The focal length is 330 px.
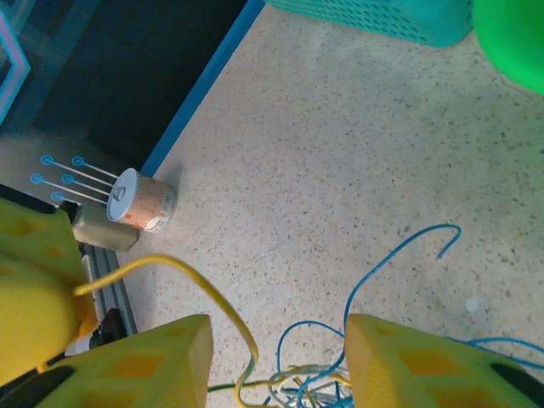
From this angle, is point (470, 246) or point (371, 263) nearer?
point (470, 246)

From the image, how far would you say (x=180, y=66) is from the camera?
0.556 meters

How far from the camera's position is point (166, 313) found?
391 millimetres

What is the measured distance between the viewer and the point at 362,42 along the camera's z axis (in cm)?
33.1

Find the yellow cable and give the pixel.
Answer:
[228,309]

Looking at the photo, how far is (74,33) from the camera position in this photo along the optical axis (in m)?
0.461

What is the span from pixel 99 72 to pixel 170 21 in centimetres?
13.4

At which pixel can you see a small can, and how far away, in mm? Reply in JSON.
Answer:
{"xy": [141, 201], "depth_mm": 423}

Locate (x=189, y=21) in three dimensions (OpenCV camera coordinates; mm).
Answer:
(-134, -297, 527)

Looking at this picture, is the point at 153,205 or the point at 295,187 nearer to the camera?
the point at 295,187

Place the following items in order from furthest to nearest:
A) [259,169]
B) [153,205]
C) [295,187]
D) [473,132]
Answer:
[153,205]
[259,169]
[295,187]
[473,132]

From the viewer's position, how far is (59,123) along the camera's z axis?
507 millimetres

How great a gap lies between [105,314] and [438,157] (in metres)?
0.472

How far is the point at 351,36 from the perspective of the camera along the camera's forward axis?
345mm

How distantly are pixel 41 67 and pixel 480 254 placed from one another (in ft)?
1.866

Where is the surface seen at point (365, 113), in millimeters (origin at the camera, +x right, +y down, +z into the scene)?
(83, -84, 298)

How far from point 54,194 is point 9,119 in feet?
0.436

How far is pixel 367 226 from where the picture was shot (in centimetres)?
25.9

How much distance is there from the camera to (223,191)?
1.303ft
